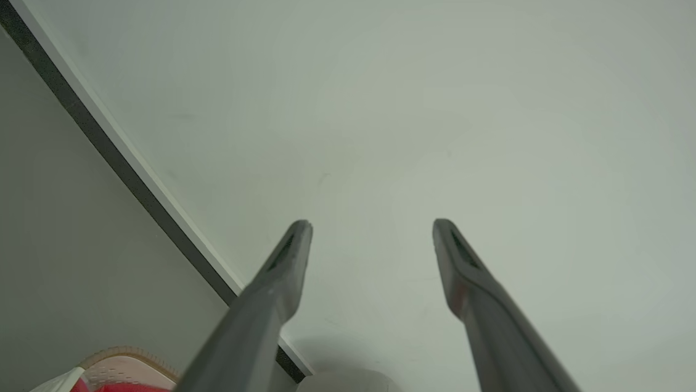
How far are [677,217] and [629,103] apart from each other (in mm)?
306

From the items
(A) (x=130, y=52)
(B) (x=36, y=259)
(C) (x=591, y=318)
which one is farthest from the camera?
(C) (x=591, y=318)

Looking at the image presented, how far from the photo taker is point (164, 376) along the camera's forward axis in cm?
41.4

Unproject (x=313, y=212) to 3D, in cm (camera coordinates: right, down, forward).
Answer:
(-7.1, 3.4, 63.1)

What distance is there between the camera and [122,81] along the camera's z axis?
0.544 m

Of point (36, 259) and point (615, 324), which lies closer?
point (36, 259)

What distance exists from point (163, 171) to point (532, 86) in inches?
27.89

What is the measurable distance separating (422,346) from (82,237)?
0.783m

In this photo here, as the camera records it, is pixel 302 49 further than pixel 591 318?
No

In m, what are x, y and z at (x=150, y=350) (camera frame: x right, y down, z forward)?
(-0.359, 0.281, 0.543)

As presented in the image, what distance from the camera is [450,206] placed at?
23.89 inches

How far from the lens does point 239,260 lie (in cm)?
70.1

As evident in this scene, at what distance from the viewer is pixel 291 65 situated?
1.685 feet

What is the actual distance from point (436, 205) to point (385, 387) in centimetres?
42.8

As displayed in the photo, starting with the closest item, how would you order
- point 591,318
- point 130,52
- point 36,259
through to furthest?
1. point 36,259
2. point 130,52
3. point 591,318

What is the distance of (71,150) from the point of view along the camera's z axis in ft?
1.826

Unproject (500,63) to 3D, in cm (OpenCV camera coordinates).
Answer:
(25.5, -22.2, 48.9)

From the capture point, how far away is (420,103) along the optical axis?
1.725 feet

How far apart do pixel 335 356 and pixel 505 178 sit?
644 millimetres

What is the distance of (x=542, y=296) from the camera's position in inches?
27.09

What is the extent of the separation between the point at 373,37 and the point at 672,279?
883 mm

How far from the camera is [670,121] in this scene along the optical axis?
1.641 feet

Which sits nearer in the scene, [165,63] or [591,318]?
[165,63]
